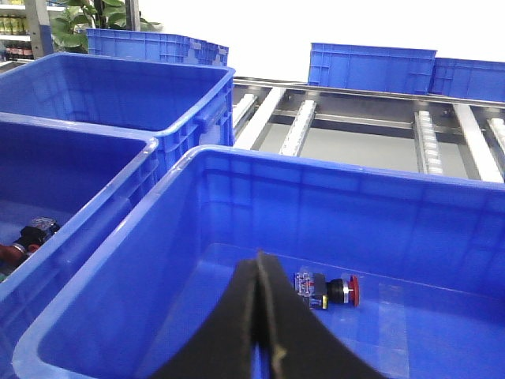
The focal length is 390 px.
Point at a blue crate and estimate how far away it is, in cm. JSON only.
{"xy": [341, 66], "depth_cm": 143.3}
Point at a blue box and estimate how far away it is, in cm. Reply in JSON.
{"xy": [179, 103], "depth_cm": 84.5}
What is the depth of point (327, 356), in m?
0.07
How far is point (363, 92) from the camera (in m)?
1.09
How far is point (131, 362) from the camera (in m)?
0.40
